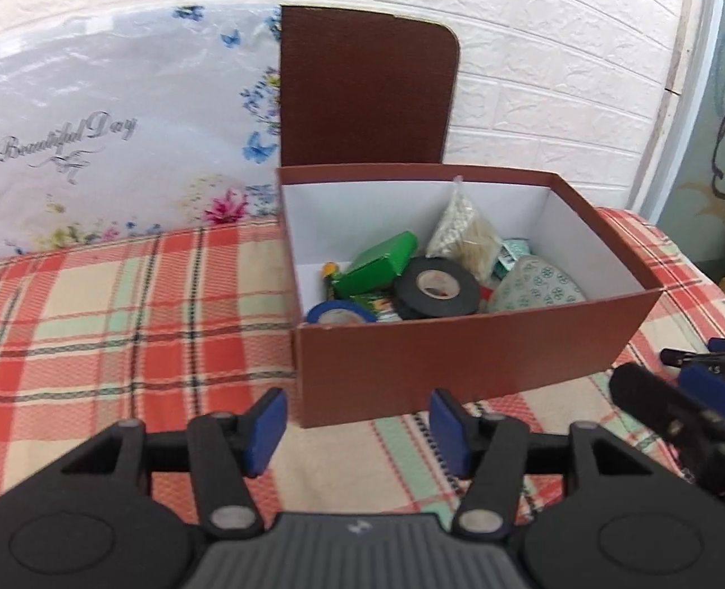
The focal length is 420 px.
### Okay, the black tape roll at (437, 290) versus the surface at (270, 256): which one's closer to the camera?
It looks like the black tape roll at (437, 290) is nearer.

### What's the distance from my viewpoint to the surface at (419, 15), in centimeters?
Its depth is about 40.5 centimeters.

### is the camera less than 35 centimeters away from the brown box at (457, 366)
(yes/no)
Yes.

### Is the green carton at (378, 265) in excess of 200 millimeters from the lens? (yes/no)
Yes.

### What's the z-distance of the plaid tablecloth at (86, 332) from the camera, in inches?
I'd estimate 12.0 inches.

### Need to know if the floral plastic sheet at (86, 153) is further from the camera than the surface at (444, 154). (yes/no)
No.

